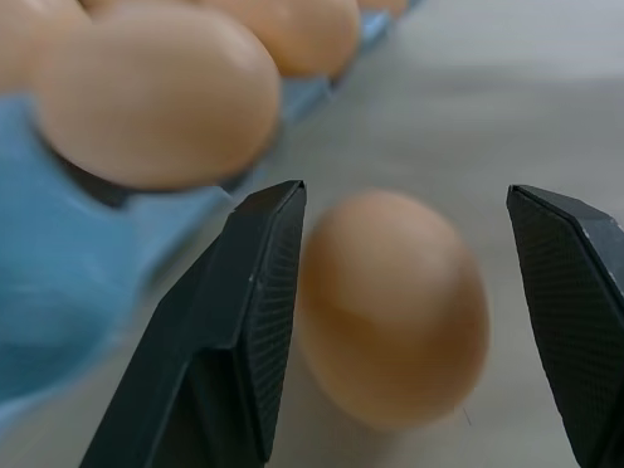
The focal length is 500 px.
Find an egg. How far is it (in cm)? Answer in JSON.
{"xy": [393, 305], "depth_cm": 8.7}
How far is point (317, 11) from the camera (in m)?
0.13
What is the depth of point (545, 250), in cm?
8.7
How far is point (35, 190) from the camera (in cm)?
10.0
